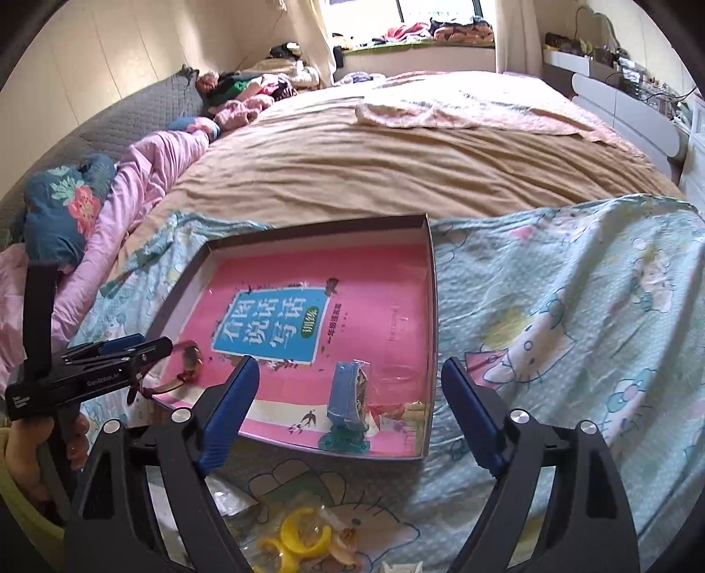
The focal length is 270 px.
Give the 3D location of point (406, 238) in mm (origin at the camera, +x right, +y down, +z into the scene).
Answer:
(60, -55, 285)

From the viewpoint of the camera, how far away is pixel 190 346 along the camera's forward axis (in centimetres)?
26.3

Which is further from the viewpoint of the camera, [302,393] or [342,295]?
[342,295]

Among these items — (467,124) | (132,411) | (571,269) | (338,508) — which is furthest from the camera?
(467,124)

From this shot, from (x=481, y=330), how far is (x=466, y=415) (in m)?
0.132

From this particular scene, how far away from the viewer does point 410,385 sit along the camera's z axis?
19.0cm

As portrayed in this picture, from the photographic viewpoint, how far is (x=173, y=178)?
2.599 feet

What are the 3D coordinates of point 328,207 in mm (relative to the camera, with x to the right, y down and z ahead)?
(-33, -121, 384)

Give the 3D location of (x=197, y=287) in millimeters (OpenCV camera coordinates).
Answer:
(-207, -3, 326)

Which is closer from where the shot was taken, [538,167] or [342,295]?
[342,295]

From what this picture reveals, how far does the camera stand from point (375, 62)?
184.4 centimetres

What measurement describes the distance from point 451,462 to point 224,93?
2.203m

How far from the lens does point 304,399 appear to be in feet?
0.664

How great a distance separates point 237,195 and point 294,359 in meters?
0.423

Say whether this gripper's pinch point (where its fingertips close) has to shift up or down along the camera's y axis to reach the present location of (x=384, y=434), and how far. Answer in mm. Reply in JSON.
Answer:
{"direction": "down", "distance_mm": 65}

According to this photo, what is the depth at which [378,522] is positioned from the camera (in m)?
0.130

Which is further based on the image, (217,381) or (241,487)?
(217,381)

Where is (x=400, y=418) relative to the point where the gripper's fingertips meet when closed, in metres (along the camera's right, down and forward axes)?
(0.035, 0.055, 0.047)

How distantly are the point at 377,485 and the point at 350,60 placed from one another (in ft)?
9.423

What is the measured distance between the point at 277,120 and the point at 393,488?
121.4 centimetres

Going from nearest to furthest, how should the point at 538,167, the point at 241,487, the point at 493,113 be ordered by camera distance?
the point at 241,487 → the point at 538,167 → the point at 493,113

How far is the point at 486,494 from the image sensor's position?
0.404 ft

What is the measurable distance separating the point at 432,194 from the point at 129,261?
60.9 centimetres

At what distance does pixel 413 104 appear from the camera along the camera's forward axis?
0.630 metres

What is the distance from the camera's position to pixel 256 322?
264mm

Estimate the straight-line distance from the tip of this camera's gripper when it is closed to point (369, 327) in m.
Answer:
0.105

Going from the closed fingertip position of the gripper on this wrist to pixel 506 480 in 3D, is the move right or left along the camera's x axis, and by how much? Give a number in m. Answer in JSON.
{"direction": "right", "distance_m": 0.037}
